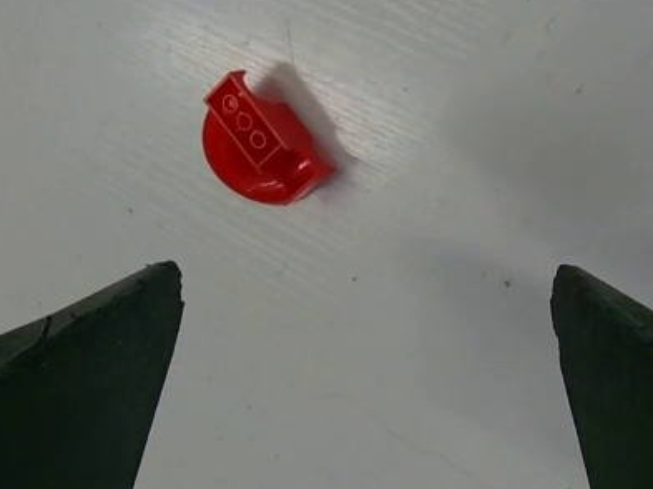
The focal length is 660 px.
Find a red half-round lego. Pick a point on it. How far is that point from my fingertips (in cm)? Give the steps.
Where the fingertips would meet: pixel (363, 279), depth: about 14.9 cm
Red half-round lego: pixel (261, 150), depth: about 23.1 cm
Forward = object depth - fingertip depth = 23.1 - 14.9 = 8.2 cm
Right of the fingertips: about -3.9 cm
Down from the fingertips: about -3.5 cm
Total distance = sqrt(forward^2 + right^2 + down^2) = sqrt(8.2^2 + (-3.9)^2 + (-3.5)^2) = 9.7 cm
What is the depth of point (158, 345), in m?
0.135
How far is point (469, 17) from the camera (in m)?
0.211
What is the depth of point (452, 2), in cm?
21.1
